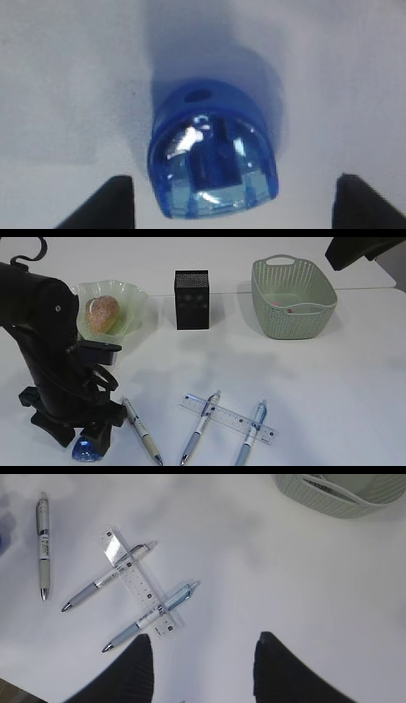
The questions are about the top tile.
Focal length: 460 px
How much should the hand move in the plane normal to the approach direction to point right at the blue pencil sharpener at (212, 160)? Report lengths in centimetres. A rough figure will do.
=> left by 1 centimeter; up by 1 centimeter
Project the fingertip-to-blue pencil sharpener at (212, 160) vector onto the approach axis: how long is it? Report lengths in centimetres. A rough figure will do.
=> 1 centimeter
